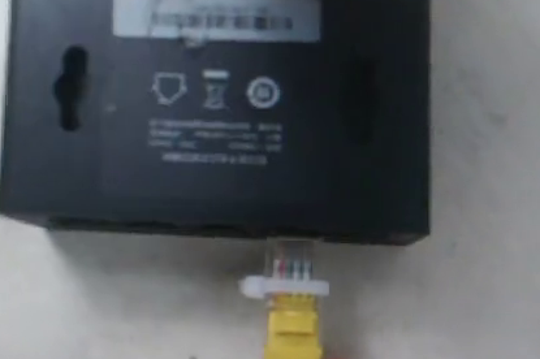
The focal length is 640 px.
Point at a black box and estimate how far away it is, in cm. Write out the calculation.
Position in the image: (189, 102)
Edge pixels: (5, 98), (428, 108)
Span in the image = sqrt((428 - 5)**2 + (108 - 98)**2) = 423 px
True span ~ 8.0 cm
Depth = focal length * true span / span in the image = 640 * 8.0 / 423 = 12.1 cm
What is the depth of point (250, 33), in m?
0.124
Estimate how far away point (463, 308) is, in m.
0.143
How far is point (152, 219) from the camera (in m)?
0.121
